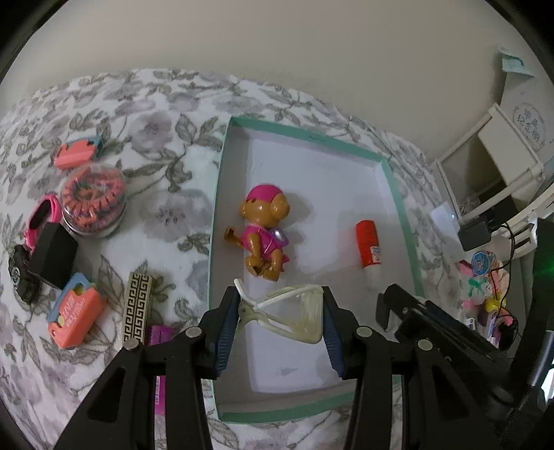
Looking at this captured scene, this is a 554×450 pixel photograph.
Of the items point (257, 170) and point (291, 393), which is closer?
point (291, 393)

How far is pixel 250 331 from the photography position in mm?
164

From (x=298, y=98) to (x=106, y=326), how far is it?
424 mm

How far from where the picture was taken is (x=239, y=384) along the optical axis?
0.469 ft

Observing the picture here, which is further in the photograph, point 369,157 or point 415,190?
point 415,190

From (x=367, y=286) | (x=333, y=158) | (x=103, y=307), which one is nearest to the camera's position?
(x=103, y=307)

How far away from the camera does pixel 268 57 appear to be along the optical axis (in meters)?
0.288

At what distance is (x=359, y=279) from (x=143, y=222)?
0.739 ft

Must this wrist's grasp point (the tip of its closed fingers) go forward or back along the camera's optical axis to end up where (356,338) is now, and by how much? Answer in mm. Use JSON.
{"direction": "back", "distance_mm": 60}

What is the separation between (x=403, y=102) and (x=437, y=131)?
14.0 cm

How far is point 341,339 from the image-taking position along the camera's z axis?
0.073m

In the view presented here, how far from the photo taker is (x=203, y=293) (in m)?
0.167

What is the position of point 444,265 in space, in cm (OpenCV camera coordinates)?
(29.7, 4.8, 28.6)

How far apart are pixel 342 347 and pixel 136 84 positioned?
0.439m

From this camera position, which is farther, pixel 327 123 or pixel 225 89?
pixel 327 123

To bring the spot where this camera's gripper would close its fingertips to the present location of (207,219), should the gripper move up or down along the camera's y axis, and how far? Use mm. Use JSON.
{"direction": "up", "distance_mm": 52}

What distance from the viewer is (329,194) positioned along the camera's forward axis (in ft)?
0.809

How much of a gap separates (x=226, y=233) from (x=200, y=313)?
7.1 cm

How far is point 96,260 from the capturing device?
0.467ft

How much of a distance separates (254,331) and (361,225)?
0.157m

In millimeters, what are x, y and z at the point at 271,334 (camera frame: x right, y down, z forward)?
(-3, 82, 168)

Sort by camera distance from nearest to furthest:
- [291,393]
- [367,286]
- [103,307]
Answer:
[103,307]
[291,393]
[367,286]

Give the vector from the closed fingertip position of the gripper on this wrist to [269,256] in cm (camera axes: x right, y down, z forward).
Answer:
(-0.5, -2.0, 4.2)

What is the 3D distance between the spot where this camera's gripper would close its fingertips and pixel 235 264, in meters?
0.063

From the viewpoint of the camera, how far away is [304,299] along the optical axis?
0.357ft

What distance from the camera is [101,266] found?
0.469 ft

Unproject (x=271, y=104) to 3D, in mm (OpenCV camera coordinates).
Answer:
(-6, -214, 293)
